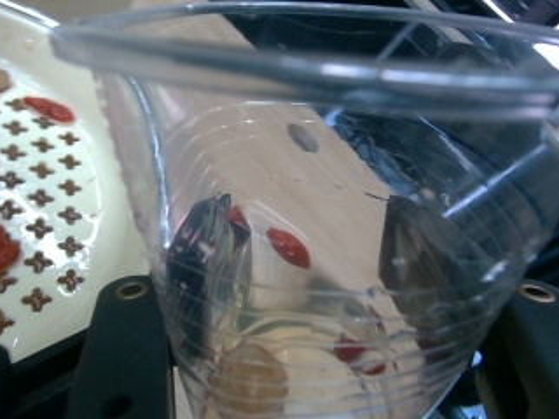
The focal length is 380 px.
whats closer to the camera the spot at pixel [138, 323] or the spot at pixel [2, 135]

the spot at pixel [138, 323]

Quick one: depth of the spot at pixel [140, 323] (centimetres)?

about 6.3 centimeters

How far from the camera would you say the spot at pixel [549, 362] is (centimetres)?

about 5.3 centimeters

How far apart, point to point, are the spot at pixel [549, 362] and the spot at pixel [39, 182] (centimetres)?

about 15.0 centimeters

